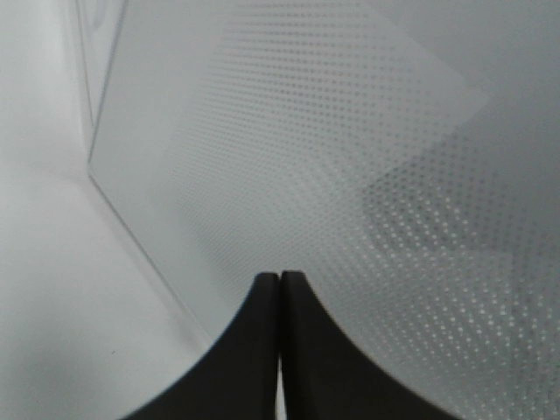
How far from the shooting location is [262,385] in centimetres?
6.7

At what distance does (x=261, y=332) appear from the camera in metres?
0.086

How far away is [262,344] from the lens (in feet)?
0.268

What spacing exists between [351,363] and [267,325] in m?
0.020

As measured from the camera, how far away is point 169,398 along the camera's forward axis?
0.064 m

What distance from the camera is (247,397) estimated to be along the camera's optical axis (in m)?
0.063

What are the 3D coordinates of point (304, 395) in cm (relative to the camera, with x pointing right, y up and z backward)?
(0.4, -3.1, -6.6)

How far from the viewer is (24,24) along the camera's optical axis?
0.242 meters

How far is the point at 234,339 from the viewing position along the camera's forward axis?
8.3 centimetres

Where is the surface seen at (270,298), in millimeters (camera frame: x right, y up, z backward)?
(-2, -25, -99)

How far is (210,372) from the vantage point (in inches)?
2.83

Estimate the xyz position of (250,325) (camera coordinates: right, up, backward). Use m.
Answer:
(-0.006, -0.027, -0.088)

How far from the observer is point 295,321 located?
0.295 ft
